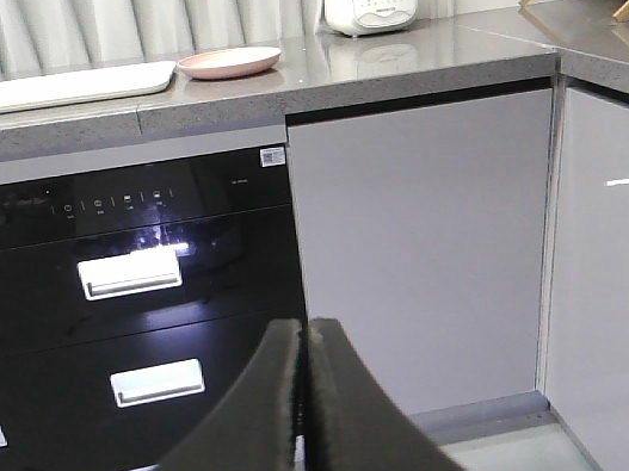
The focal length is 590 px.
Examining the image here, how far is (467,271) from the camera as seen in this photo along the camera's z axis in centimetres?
114.2

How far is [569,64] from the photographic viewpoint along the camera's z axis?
3.118ft

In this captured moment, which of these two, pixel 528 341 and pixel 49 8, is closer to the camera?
pixel 528 341

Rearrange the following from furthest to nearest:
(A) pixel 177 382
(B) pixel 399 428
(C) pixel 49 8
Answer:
(C) pixel 49 8
(A) pixel 177 382
(B) pixel 399 428

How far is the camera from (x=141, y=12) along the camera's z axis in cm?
145.0

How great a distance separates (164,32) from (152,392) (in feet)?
2.901

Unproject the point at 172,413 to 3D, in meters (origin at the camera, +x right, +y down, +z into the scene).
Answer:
(-0.281, 0.352, 1.181)

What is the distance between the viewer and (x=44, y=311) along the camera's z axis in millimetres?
1040

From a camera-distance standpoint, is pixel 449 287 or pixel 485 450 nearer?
pixel 449 287

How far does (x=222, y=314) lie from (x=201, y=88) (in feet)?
1.350

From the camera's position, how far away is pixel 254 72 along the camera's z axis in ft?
3.483

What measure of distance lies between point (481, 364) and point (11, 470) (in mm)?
964

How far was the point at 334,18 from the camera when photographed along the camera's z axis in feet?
4.560

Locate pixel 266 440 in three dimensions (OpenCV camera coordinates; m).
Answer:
(-0.006, 0.026, 0.075)

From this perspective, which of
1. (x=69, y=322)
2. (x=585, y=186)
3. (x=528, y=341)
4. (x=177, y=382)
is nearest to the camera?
(x=585, y=186)

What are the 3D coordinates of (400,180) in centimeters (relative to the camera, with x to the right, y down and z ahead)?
(15.1, -9.6, 103.6)

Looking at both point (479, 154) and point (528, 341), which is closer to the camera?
point (479, 154)

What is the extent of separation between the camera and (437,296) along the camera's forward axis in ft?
3.794

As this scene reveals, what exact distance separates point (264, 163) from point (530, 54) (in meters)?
0.473

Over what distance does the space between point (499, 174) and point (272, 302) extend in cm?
47.3

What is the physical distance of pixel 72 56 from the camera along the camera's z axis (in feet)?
4.764

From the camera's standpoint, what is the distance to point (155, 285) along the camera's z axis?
1.055 metres

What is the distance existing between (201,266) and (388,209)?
1.148ft
